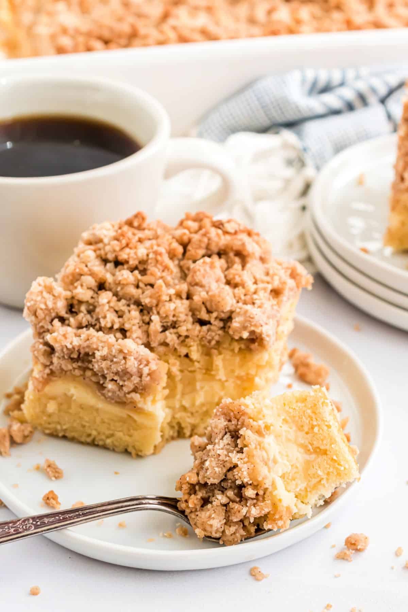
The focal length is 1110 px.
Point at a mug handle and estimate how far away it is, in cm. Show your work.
Position in the image: (207, 162)
Edges: (170, 138), (237, 199)
Size in pixels = √((237 − 170)² + (199 − 138)²) = 91 px
Physical size ≈ 3.8 cm
Distance from the camera = focal length × physical size ÷ size in pixels = 1110 × 3.8 ÷ 91 = 46.4 cm
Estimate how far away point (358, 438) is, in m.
0.390
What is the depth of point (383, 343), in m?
0.450
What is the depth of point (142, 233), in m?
0.402
